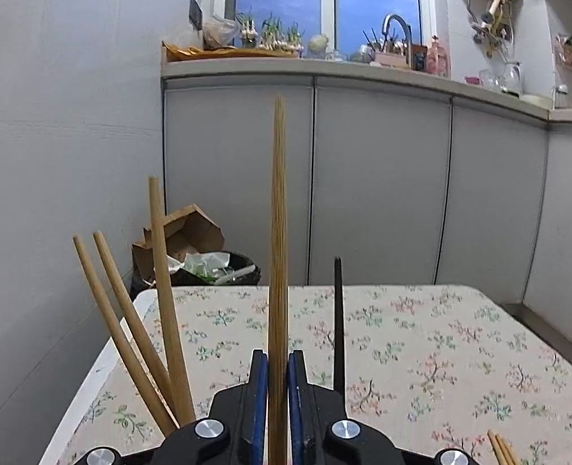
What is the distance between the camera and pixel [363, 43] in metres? 1.458
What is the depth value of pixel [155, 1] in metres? 0.707
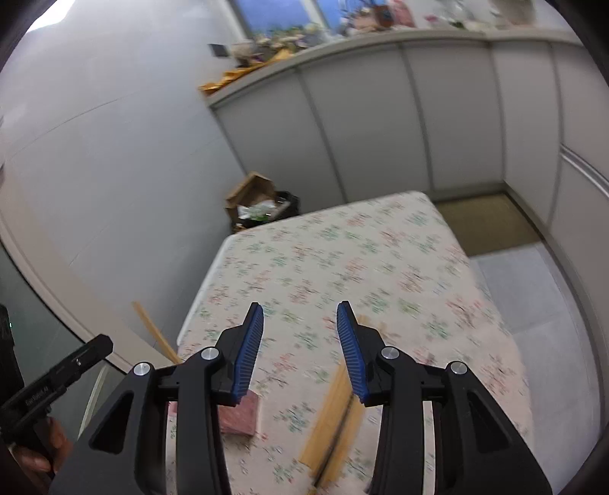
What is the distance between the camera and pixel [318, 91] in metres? 0.727
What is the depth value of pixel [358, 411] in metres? 0.237
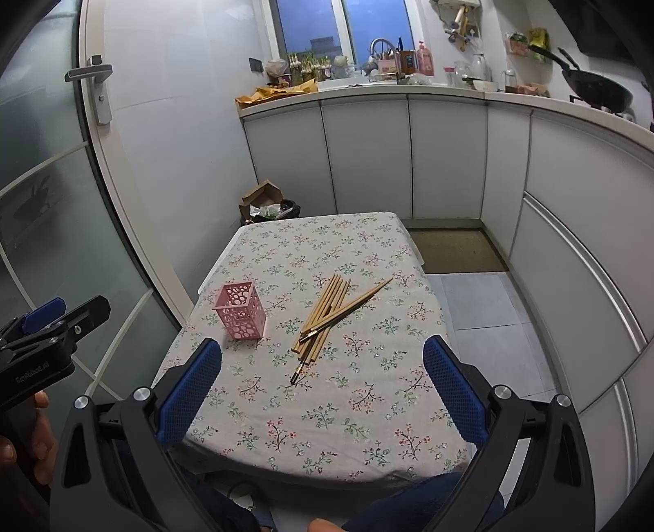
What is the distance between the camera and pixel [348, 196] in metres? 1.246
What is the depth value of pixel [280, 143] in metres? 1.122
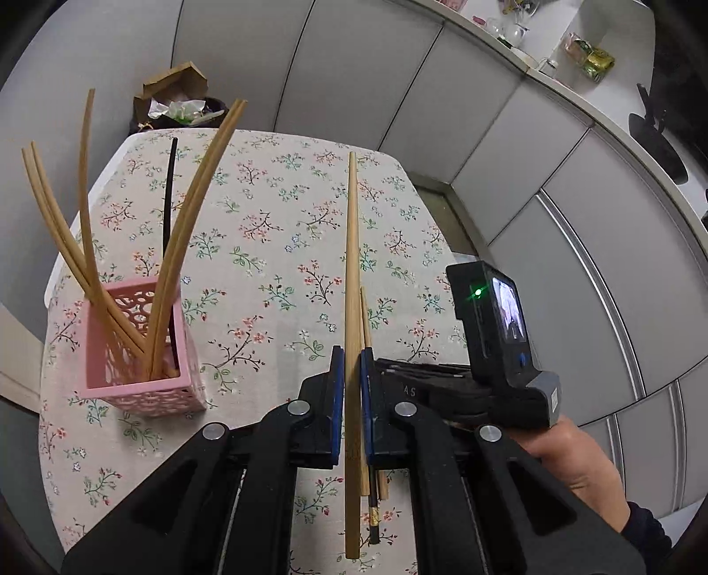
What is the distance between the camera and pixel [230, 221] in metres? 0.313
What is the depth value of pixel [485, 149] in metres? 0.928
